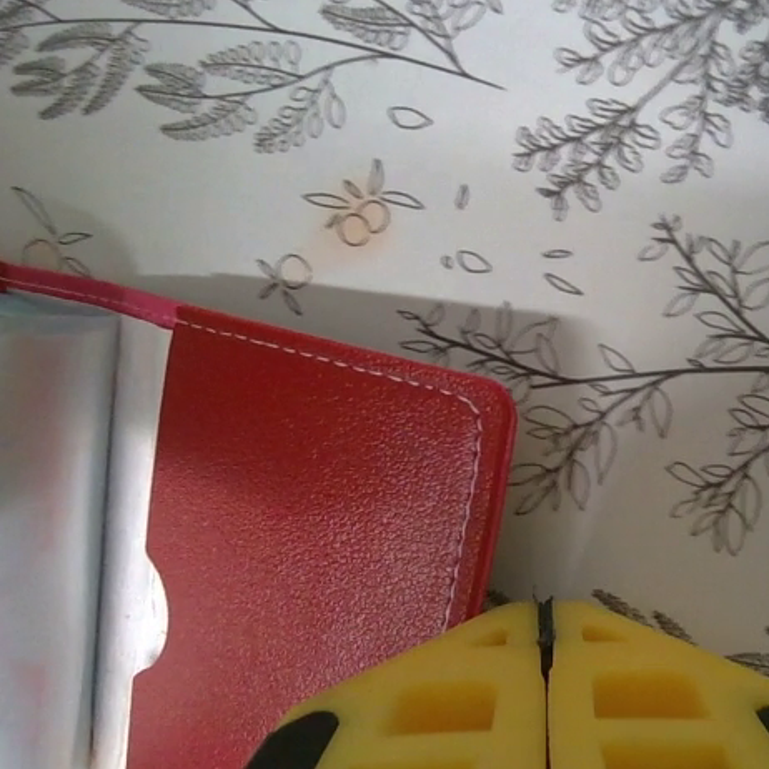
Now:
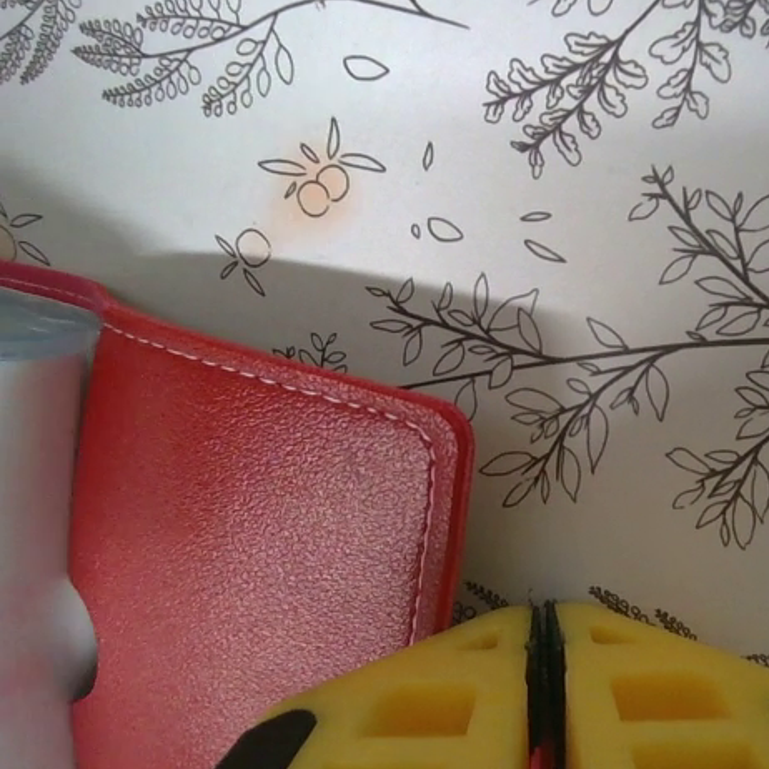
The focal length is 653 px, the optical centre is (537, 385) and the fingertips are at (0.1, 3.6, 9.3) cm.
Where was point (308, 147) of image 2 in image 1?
[352, 184]
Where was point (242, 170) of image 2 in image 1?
[288, 202]
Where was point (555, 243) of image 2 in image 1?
[573, 278]
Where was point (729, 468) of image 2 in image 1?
[723, 481]
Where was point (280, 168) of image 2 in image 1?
[324, 202]
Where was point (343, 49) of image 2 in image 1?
[391, 100]
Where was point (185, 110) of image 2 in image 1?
[238, 146]
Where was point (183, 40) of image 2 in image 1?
[243, 85]
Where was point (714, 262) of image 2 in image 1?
[713, 299]
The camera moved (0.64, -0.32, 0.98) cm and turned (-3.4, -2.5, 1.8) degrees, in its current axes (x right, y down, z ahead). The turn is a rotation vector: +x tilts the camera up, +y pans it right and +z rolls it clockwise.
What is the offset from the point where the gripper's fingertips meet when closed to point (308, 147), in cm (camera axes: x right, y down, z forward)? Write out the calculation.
Match in image 1: (352, 184)
Lens distortion: small
With the camera's turn undone = (352, 184) rotated by (3.4, 2.5, -1.8) degrees = (372, 149)
Disparity in x = 372 − 308 = 64 px
Pixels from centre = 372 − 537 = -165 px
Depth = (focal length × move right − pixels from centre × move ahead) / disparity = (653 × 0.64 − (-165) × 0.98) / 64 = (417.92 − (-161.7)) / 64 = 579.62 / 64 = 9.1 cm
Right of the camera = (x − centre x) × depth / focal length = (308 − 537) × 9.1 / 653 = -3.2 cm
Down from the camera = (y − centre y) × depth / focal length = (147 − 385) × 9.1 / 653 = -3.3 cm
Offset = (right, down, depth) − fingertips = (-3.2, -3.3, 9.1) − (0.1, 3.6, 9.3) = (-3.3, -6.9, -0.2) cm
Is that point where the fingertips would close? no
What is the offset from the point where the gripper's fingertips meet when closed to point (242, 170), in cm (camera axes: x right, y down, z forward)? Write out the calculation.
Match in image 1: (288, 202)
Lens distortion: small
With the camera's turn undone = (288, 202) rotated by (3.4, 2.5, -1.8) degrees = (310, 170)
Disparity in x = 310 − 242 = 68 px
Pixels from centre = 310 − 537 = -227 px
Depth = (focal length × move right − pixels from centre × move ahead) / disparity = (653 × 0.64 − (-227) × 0.98) / 68 = (417.92 − (-222.46)) / 68 = 640.38 / 68 = 9.4 cm
Right of the camera = (x − centre x) × depth / focal length = (242 − 537) × 9.4 / 653 = -4.2 cm
Down from the camera = (y − centre y) × depth / focal length = (170 − 385) × 9.4 / 653 = -3.1 cm
Offset = (right, down, depth) − fingertips = (-4.2, -3.1, 9.4) − (0.1, 3.6, 9.3) = (-4.3, -6.7, 0.1) cm
Is that point where the fingertips would close? no
